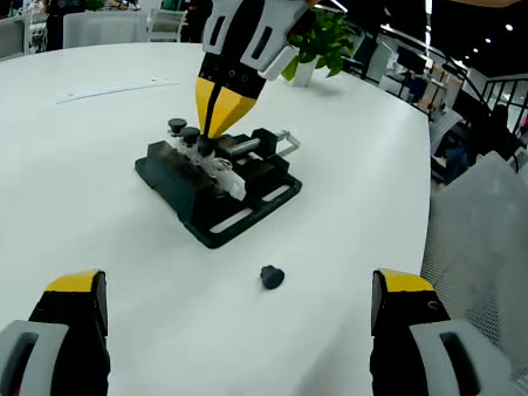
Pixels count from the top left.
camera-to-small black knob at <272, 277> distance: 17.2 cm
